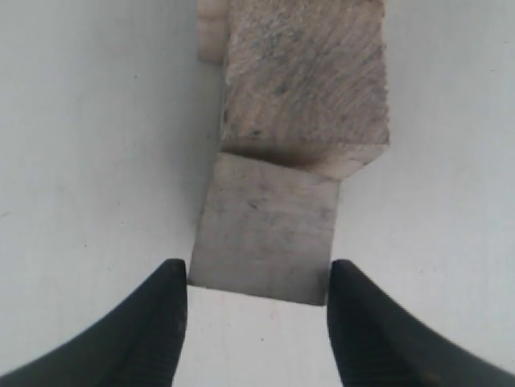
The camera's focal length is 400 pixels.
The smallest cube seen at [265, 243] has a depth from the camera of 11.0 centimetres.
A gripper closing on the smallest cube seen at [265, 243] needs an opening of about 3.8 centimetres.
